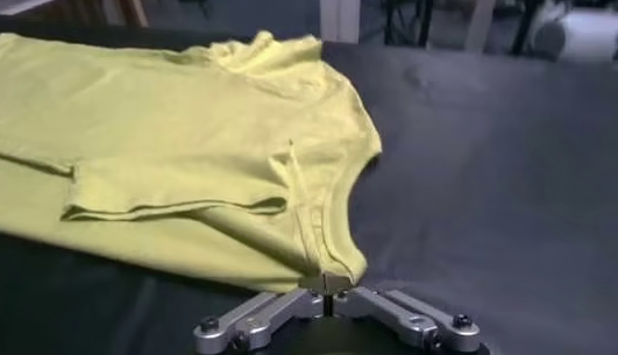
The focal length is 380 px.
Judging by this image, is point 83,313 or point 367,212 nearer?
point 83,313

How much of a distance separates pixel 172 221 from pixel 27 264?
0.104 metres

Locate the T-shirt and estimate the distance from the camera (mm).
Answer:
(163, 133), 384 mm

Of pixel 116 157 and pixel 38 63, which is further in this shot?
pixel 38 63

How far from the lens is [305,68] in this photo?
1.593 ft

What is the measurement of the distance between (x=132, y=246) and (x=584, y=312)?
0.298 m

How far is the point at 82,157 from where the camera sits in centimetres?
35.6

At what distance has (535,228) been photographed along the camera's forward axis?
0.280m

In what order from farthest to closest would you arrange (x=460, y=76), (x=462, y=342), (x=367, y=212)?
(x=460, y=76), (x=367, y=212), (x=462, y=342)

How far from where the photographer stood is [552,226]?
282 millimetres

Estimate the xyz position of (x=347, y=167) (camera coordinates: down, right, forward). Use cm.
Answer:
(-0.9, 3.3, 33.2)

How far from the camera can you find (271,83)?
0.455 m

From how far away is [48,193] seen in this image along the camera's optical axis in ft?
1.047

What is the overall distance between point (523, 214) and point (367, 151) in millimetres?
134

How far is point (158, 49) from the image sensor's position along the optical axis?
55.9 cm

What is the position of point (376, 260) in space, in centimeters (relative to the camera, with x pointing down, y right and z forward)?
(5.7, 4.6, 26.2)

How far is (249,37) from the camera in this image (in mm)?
579

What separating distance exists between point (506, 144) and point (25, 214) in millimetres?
421
